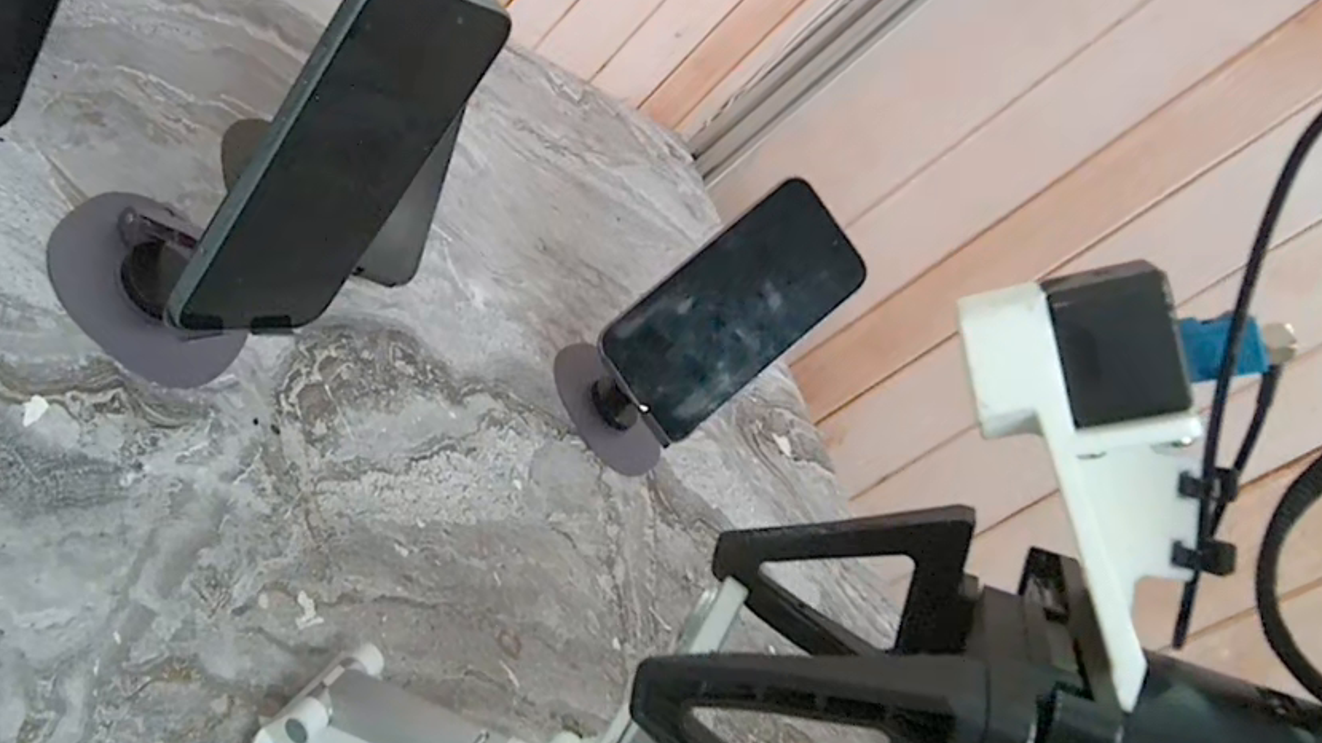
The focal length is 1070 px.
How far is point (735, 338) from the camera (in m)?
0.582
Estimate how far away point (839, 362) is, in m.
0.920
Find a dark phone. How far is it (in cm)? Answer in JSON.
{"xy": [769, 278], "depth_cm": 58.6}
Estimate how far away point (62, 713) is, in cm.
32.0
